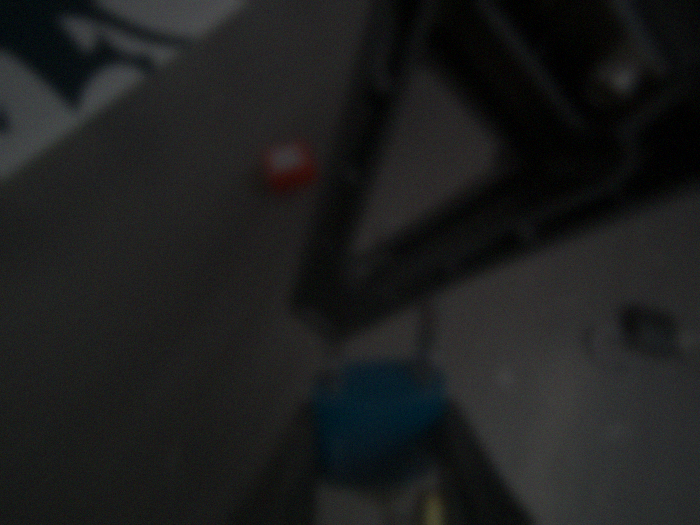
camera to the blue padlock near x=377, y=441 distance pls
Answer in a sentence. Looking through the camera, the blue padlock near x=377, y=441 is about 8.1 cm away.
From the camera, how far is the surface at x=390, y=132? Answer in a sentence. The surface at x=390, y=132 has a depth from the camera of 4.9 cm.
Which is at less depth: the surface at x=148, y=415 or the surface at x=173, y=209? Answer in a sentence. Between the surface at x=173, y=209 and the surface at x=148, y=415, the nearer to the camera turns out to be the surface at x=148, y=415.
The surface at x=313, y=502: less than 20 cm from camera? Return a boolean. True
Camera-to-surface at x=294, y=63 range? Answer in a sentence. The surface at x=294, y=63 lies at roughly 40.1 cm from the camera.
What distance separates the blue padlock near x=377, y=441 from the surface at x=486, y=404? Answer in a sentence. Measured in 3D, the distance from the blue padlock near x=377, y=441 to the surface at x=486, y=404 is 17.0 cm.
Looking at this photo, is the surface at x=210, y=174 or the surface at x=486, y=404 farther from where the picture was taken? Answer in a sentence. Depth comparison of the surface at x=210, y=174 and the surface at x=486, y=404: the farther is the surface at x=210, y=174.
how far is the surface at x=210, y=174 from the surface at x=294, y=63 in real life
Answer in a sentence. The surface at x=294, y=63 and the surface at x=210, y=174 are 19.7 cm apart.
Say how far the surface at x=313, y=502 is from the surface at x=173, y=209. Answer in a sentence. Between the surface at x=313, y=502 and the surface at x=173, y=209, the distance is 29.7 cm.
